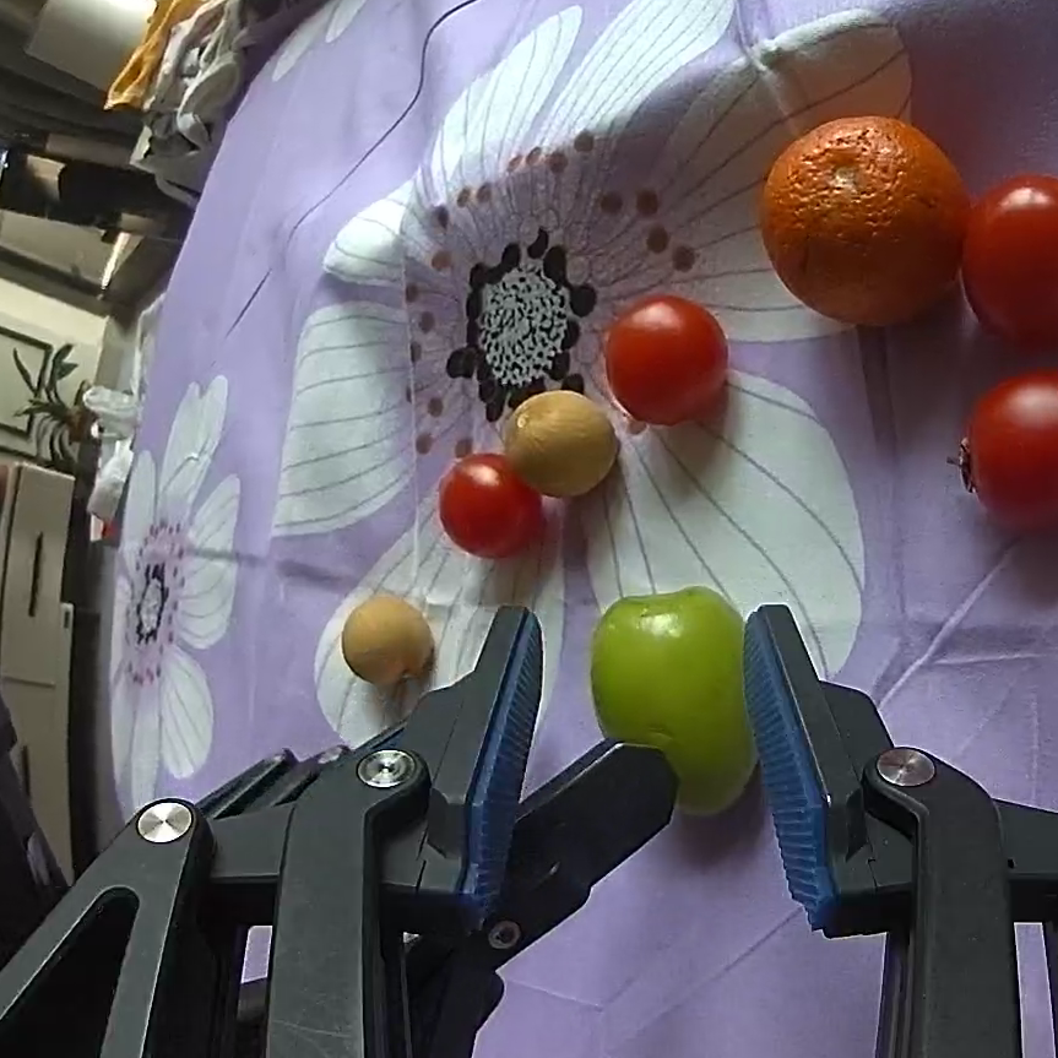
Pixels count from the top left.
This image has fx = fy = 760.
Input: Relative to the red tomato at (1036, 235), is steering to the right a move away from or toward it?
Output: toward
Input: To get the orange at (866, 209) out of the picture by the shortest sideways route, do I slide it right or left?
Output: right
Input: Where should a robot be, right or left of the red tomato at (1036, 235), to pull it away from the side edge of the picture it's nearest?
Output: left
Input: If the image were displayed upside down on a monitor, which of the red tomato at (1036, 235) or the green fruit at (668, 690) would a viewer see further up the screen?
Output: the green fruit
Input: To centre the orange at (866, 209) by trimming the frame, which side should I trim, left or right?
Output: left
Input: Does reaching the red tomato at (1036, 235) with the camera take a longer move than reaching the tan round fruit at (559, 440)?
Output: no
